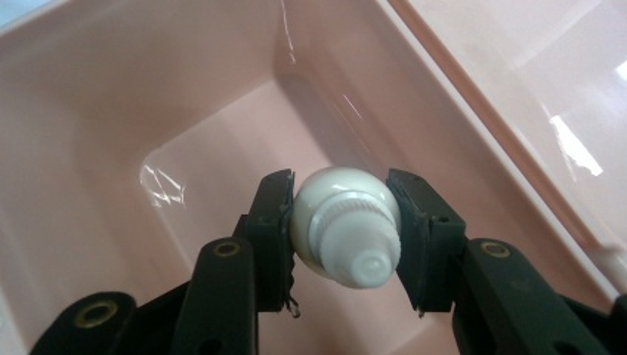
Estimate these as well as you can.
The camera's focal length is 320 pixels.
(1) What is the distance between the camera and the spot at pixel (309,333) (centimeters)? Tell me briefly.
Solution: Roughly 21.2 cm.
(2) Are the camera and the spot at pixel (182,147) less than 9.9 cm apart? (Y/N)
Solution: N
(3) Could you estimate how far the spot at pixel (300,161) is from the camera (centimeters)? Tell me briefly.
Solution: Depth: 23.0 cm.
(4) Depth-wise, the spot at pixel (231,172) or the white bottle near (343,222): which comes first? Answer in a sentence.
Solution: I'd say the white bottle near (343,222).
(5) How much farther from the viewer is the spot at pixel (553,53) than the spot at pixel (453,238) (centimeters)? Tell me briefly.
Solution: Approximately 17.3 cm.
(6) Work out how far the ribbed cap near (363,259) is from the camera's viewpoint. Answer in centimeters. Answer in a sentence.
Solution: It's 6.9 cm away.
